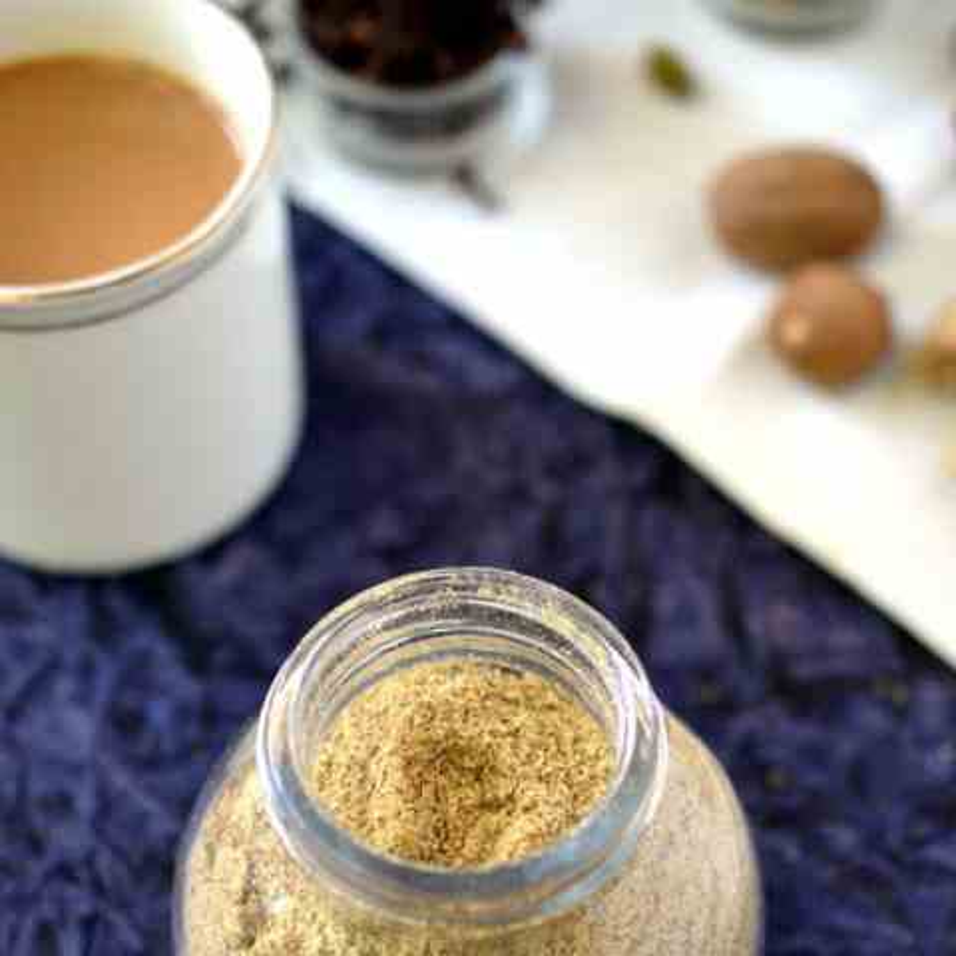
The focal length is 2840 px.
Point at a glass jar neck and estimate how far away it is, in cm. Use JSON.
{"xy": [473, 638], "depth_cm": 35.3}
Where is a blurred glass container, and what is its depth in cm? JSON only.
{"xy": [421, 110], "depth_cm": 47.9}
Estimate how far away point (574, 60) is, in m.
0.504
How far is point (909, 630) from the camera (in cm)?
43.7
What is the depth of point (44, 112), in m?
0.427
